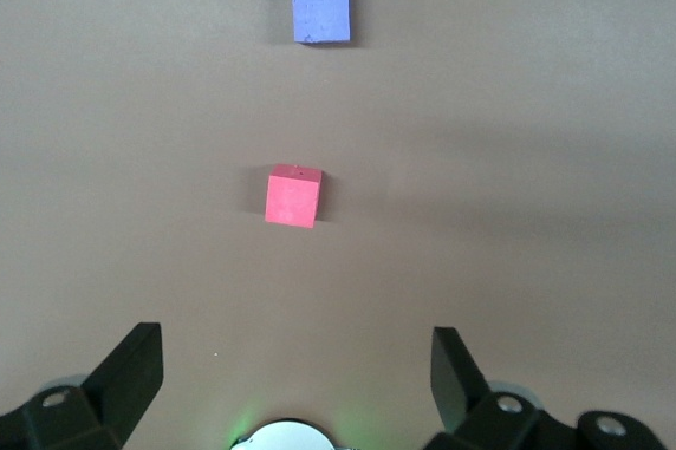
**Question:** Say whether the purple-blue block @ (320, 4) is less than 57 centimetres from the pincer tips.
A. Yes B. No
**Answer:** A.

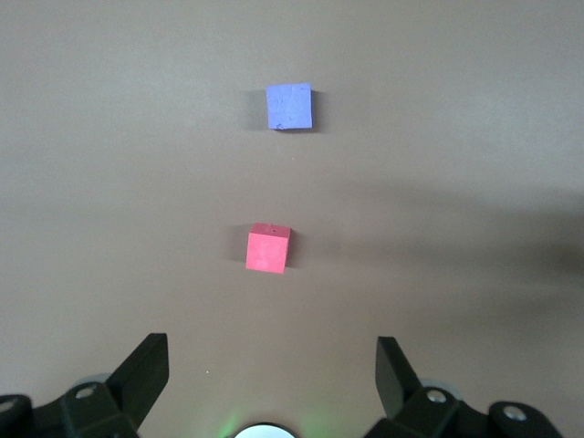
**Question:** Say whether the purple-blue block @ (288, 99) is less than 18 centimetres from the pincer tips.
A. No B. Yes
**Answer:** A.

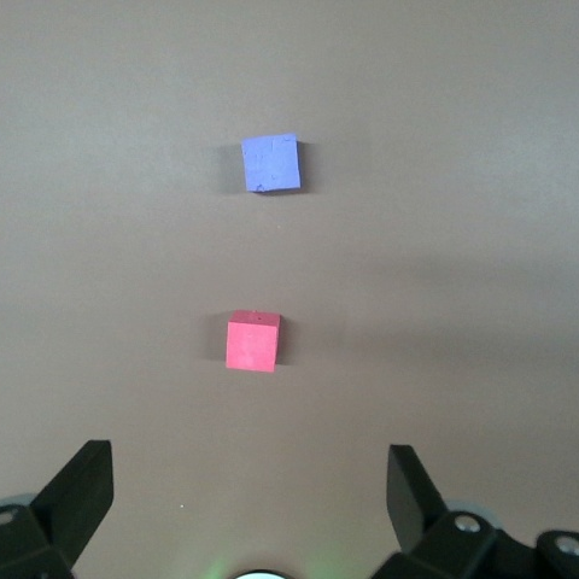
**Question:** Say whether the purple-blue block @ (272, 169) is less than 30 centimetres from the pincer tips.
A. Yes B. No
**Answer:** B.

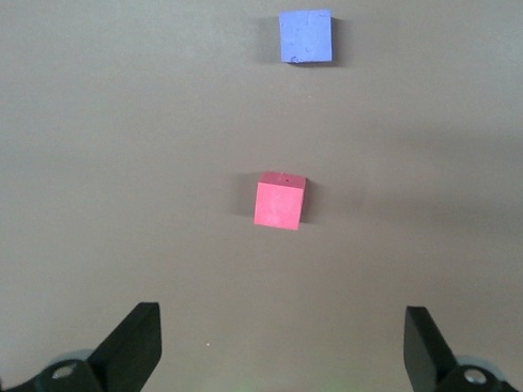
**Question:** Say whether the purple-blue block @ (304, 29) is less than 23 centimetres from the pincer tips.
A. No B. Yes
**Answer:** A.

